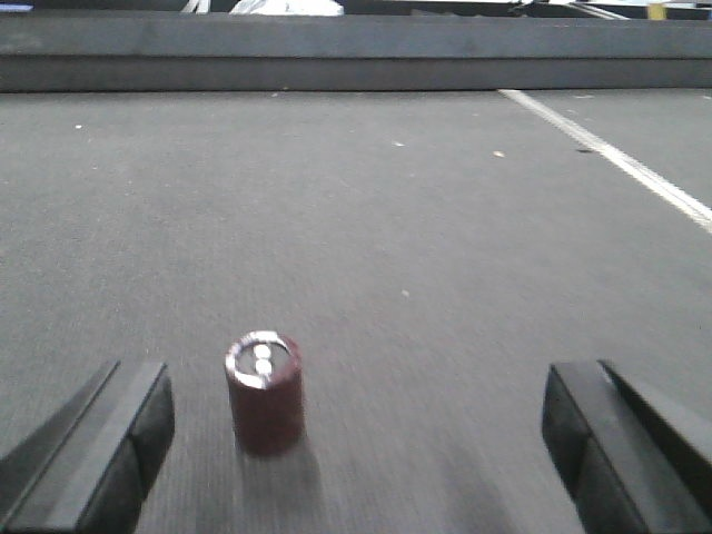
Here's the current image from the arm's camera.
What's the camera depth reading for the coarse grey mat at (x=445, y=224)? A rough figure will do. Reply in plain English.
About 0.42 m from the camera.
